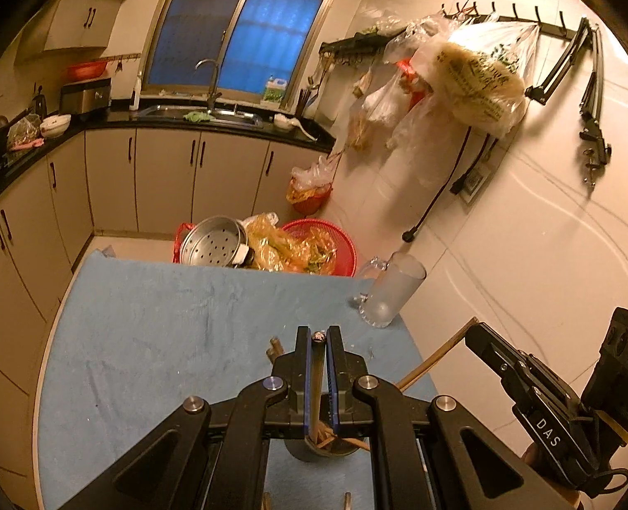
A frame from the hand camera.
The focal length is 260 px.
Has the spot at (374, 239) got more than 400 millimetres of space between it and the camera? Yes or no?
Yes
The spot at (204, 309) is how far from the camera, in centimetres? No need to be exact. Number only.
40
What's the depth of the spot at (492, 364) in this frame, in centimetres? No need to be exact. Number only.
13
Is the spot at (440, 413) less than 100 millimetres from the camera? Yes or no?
Yes
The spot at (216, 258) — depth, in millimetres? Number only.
795
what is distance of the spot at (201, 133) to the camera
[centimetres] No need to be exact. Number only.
108
